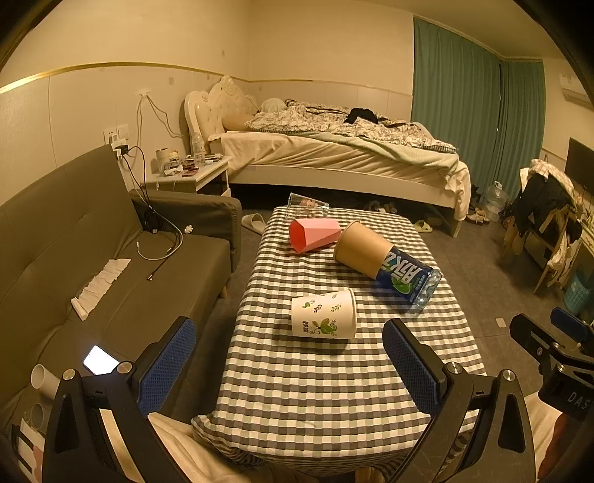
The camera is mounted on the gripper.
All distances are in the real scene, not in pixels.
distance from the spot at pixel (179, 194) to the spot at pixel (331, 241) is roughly 30 inches
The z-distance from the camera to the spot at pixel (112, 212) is 29 inches.
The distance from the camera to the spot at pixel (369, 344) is 12 inches.
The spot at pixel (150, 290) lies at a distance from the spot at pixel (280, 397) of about 23 inches.
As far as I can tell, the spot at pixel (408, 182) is 54 inches from the camera.
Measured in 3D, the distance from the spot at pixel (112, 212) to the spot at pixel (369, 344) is 40 inches.
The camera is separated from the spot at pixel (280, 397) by 9 inches.
